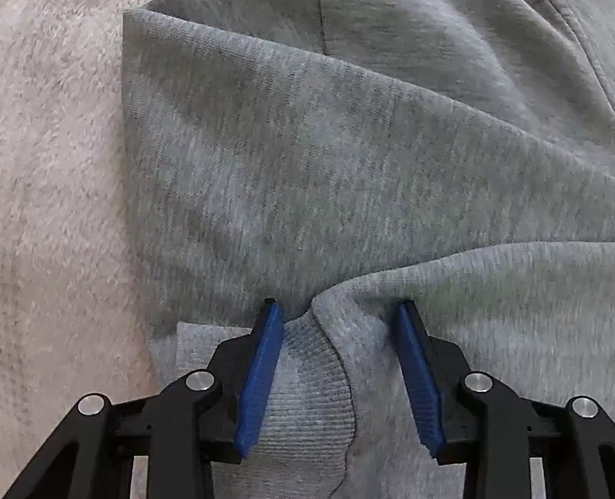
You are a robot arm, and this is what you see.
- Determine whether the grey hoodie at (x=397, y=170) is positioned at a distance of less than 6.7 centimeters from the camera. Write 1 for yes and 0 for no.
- 0
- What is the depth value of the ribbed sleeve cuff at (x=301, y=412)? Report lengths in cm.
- about 11.0 centimeters
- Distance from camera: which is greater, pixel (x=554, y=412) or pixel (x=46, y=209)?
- pixel (x=46, y=209)
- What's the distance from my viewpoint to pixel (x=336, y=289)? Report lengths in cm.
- about 11.9 centimeters
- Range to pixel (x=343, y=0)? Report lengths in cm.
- about 12.1 centimeters
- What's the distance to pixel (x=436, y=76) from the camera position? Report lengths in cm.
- about 12.2 centimeters
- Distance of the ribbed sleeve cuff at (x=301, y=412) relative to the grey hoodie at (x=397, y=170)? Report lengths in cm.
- about 8.5 centimeters
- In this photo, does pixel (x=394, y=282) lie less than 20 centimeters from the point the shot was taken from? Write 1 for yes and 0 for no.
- 1
